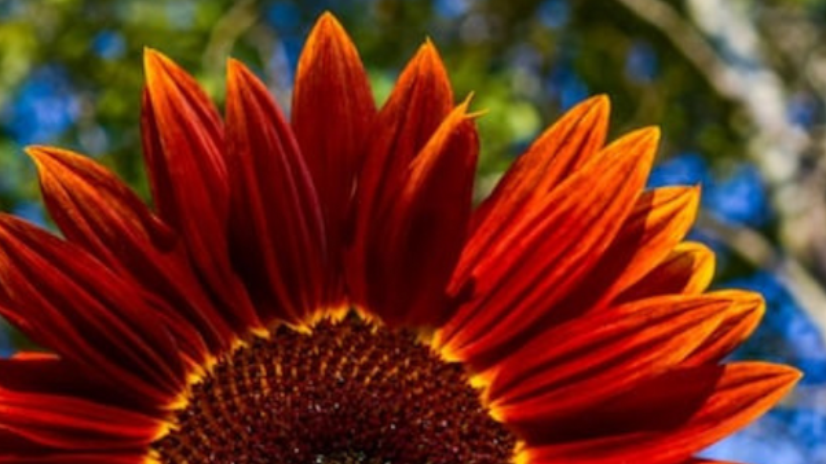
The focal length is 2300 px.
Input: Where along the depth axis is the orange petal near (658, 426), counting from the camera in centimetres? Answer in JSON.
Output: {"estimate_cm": 38.7}
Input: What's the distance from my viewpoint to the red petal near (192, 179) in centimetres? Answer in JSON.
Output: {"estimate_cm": 37.3}
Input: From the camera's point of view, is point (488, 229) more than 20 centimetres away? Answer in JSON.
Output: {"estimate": true}
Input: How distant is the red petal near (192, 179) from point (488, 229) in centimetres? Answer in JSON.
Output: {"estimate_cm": 5.2}
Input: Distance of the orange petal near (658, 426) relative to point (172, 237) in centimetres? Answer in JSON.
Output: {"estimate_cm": 8.7}
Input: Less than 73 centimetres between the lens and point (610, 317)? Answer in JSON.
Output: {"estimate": true}
